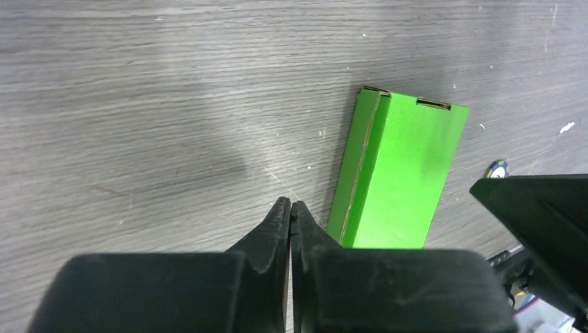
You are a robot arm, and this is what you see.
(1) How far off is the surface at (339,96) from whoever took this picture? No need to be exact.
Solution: 18 cm
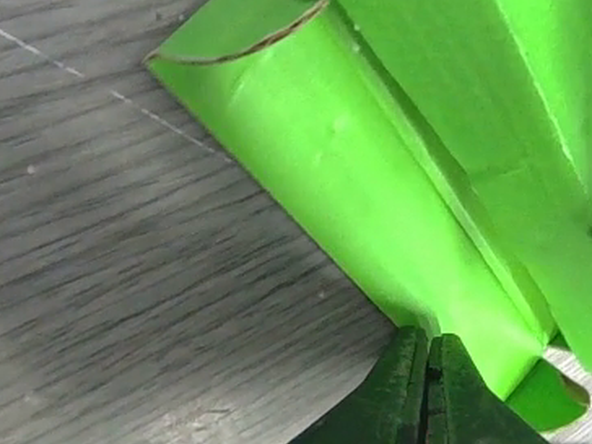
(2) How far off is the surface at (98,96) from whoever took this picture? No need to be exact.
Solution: 10 cm
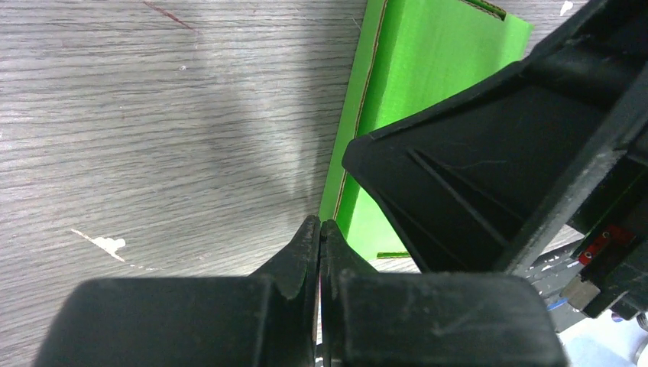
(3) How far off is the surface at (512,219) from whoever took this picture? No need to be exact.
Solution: 8 cm
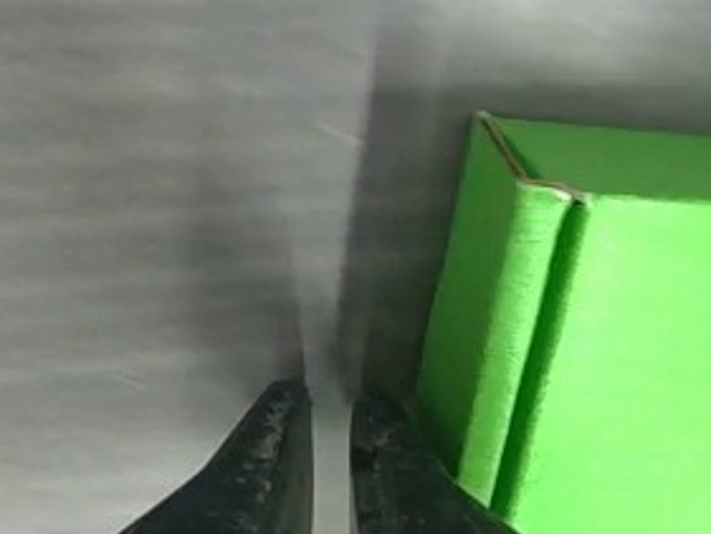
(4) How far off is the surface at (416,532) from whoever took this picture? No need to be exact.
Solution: 9 cm
